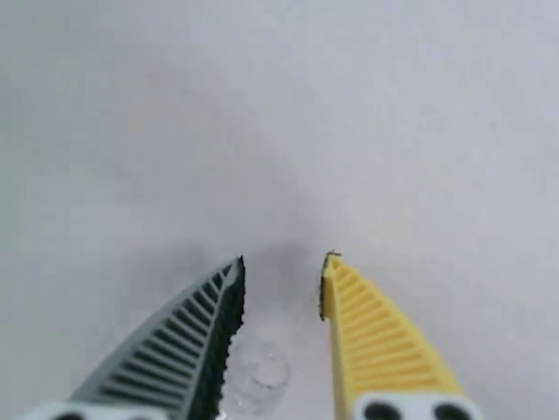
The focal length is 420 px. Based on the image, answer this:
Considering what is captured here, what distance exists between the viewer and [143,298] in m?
0.147

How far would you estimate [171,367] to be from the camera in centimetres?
8.5

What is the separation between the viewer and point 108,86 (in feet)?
0.424

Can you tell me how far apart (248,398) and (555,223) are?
4.56 inches

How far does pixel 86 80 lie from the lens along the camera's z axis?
130 mm

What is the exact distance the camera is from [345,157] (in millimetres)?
123

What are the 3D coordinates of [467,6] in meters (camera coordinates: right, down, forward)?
(0.048, -0.052, 0.108)

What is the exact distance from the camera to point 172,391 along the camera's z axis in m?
0.080

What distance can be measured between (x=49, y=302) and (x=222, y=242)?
7.1cm

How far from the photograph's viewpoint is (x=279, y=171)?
0.127 metres

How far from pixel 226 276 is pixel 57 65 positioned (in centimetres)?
8.4

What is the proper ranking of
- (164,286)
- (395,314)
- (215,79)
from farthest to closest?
(164,286)
(215,79)
(395,314)

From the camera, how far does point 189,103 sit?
0.414 ft

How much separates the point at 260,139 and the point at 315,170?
19 millimetres

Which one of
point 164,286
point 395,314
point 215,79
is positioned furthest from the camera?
point 164,286

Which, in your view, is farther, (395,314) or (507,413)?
(507,413)

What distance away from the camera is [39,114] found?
0.134 meters

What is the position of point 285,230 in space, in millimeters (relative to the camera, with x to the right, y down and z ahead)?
(2, 6, 133)

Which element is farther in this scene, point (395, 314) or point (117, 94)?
point (117, 94)

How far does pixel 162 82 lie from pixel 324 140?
5.2cm

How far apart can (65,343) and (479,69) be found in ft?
0.544

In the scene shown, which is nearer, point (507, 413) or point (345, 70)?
point (345, 70)

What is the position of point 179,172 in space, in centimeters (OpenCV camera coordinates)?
(-3.2, -1.2, 13.2)
